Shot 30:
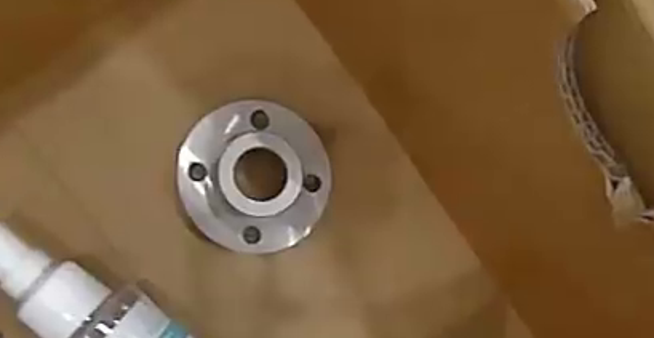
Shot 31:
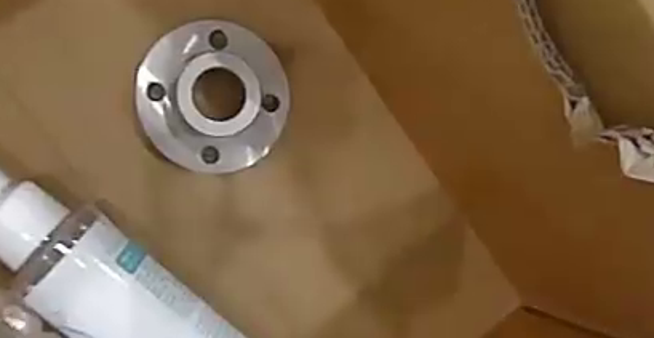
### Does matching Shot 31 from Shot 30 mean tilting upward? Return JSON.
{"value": "no"}

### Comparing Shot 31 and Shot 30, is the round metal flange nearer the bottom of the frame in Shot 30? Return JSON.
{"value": "yes"}

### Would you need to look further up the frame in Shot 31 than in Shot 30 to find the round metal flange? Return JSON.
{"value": "yes"}

